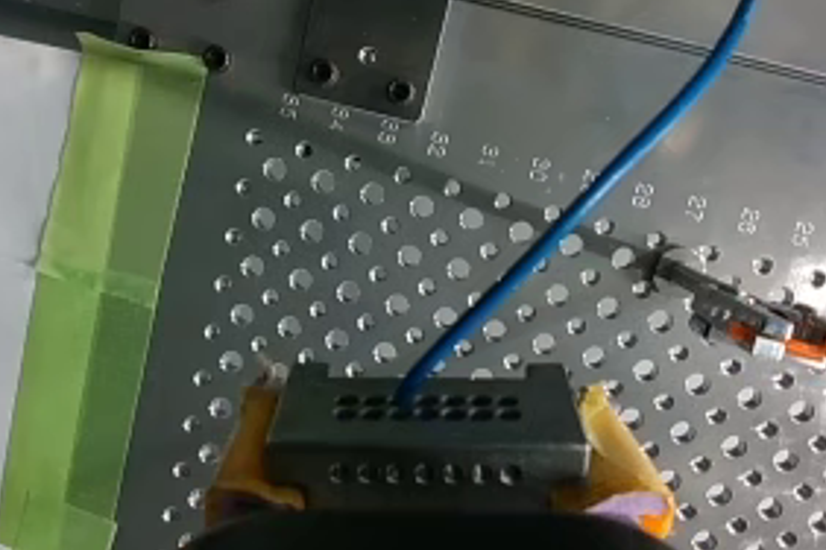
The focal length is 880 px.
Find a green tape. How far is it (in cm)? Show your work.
Position in the image: (139, 86)
Opposite edges: (30, 324), (145, 345)
Size in pixels = sqrt((145 - 30)^2 + (345 - 324)^2) = 117 px
Physical size: about 4.9 cm
Distance from the camera = focal length * physical size / size in pixels = 880 * 4.9 / 117 = 36.9 cm
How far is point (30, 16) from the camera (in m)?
0.350
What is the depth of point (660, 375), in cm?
34.1
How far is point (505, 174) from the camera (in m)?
0.337
